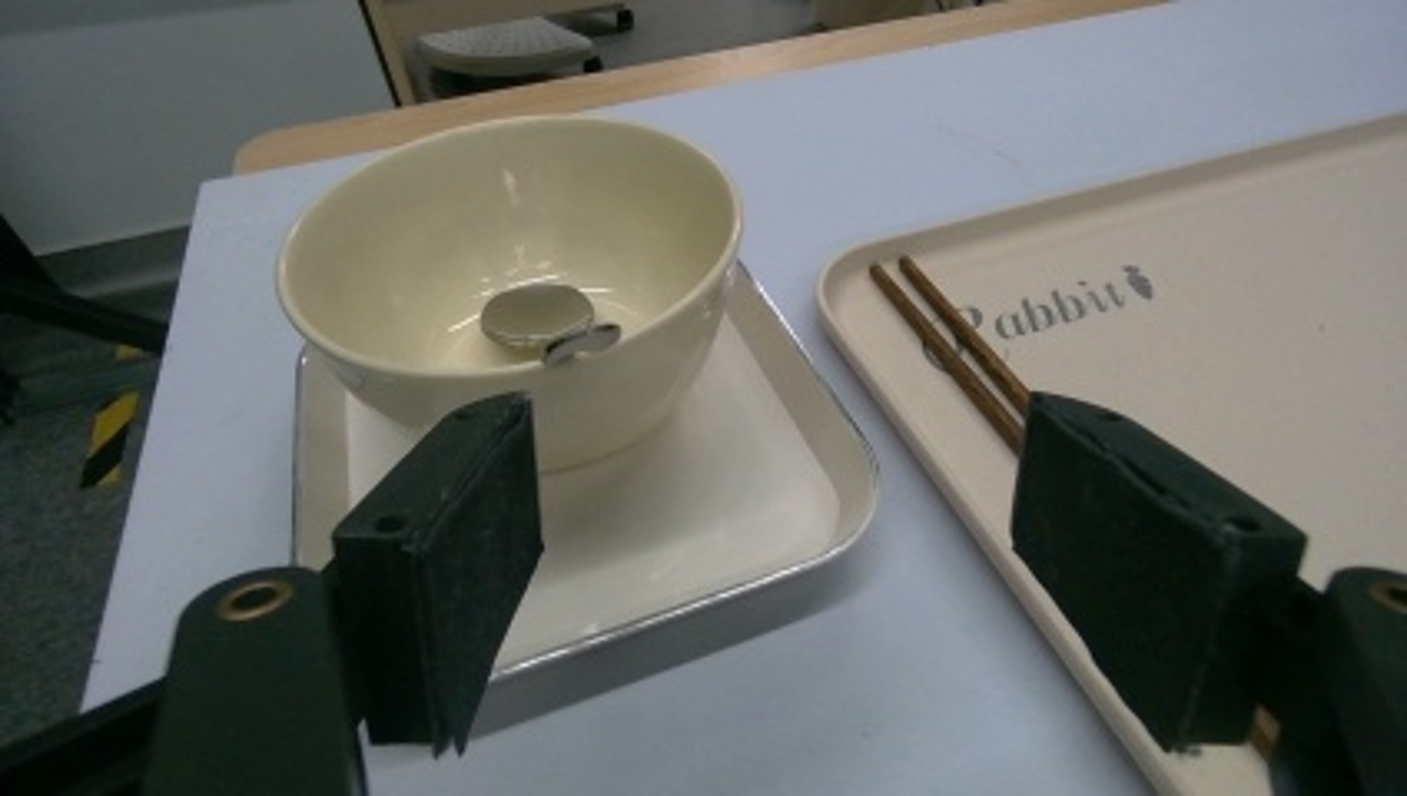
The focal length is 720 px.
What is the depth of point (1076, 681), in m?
0.168
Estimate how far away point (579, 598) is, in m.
0.185
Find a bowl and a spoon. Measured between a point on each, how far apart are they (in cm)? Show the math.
Bowl: at (582, 203), depth ~ 24.0 cm
Spoon: at (539, 316), depth ~ 23.2 cm
Offset across the image ~ 4.1 cm
Depth offset = 24.0 - 23.2 = 0.8 cm
Total distance = sqrt(offset across the image**2 + depth offset**2) = sqrt(4.1**2 + 0.8**2) = 4.2 cm
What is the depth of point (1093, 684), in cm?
16.2
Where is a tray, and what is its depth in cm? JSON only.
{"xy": [1186, 293], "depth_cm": 26.2}
